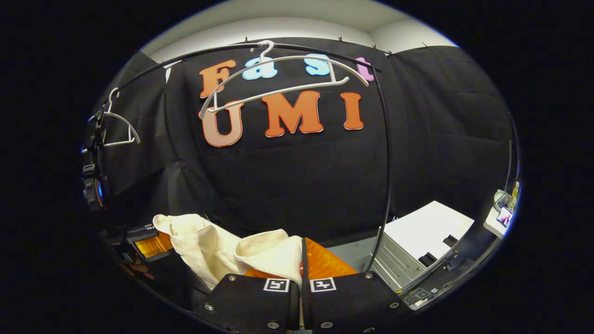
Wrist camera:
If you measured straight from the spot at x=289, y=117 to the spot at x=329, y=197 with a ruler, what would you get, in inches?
roughly 25.8 inches
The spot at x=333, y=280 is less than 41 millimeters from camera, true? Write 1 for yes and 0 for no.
0
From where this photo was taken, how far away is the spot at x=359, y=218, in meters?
roughly 1.045 meters
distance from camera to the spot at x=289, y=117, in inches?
roughly 35.0 inches
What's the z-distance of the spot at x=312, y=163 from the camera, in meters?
roughly 0.932 meters
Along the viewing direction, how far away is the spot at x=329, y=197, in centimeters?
roughly 98.4 centimeters
